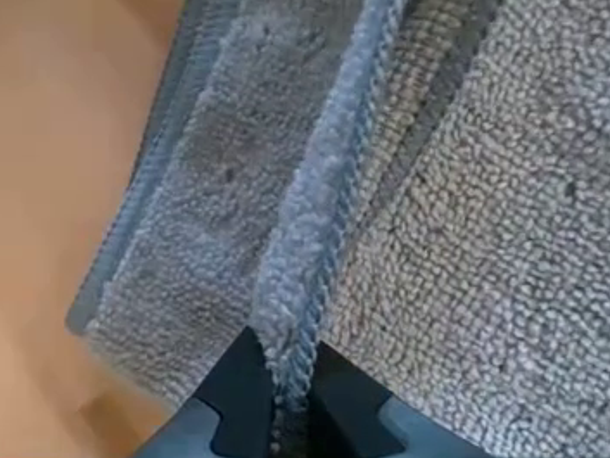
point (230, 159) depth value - 13.9 centimetres.
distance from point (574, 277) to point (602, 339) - 1.4 centimetres.
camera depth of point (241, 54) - 14.1 centimetres.
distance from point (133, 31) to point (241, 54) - 3.1 centimetres.
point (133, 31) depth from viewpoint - 14.6 centimetres.
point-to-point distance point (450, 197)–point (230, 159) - 5.2 centimetres.
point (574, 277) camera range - 13.1 centimetres.
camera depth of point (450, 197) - 13.4 centimetres.
